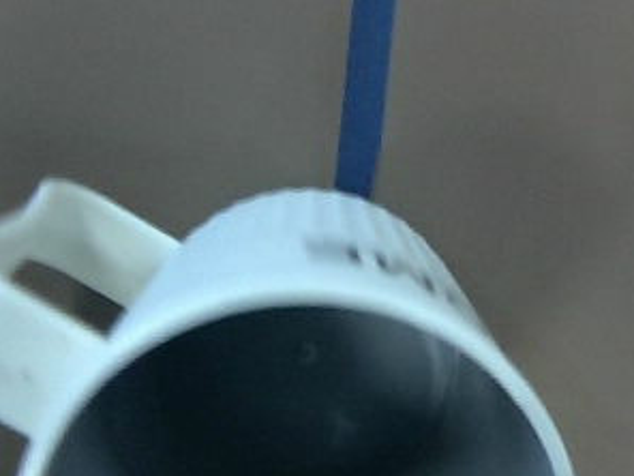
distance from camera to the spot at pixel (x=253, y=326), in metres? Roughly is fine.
0.24 m.
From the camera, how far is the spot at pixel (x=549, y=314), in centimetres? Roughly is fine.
24 cm.
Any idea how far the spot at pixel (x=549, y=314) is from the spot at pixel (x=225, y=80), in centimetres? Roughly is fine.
10 cm.
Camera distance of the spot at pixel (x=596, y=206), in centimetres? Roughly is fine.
24 cm.
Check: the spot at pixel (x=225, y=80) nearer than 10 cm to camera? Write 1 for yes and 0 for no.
0
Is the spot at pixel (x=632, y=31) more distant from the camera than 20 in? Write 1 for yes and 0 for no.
0
